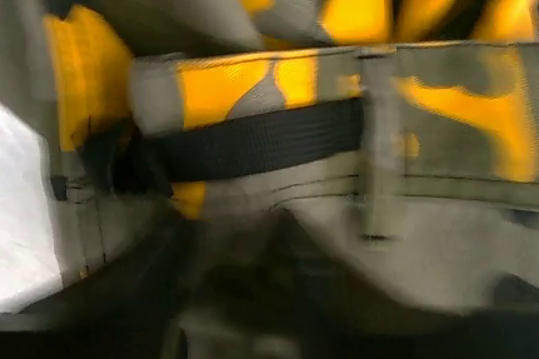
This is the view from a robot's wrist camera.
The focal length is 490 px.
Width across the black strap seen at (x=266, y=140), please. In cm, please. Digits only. 1.5
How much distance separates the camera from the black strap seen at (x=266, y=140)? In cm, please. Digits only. 12.4
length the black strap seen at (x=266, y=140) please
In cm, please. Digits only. 5.4
